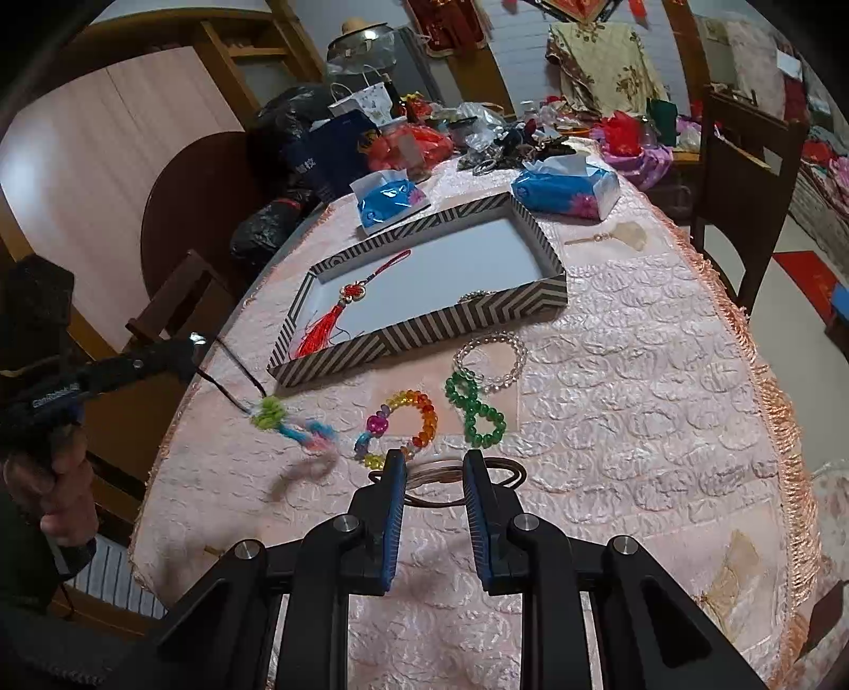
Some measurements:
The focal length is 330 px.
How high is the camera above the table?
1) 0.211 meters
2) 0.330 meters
1
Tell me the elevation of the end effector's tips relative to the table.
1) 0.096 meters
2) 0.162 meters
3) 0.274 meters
1
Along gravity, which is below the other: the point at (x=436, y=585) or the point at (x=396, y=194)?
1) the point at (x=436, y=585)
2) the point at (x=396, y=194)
1
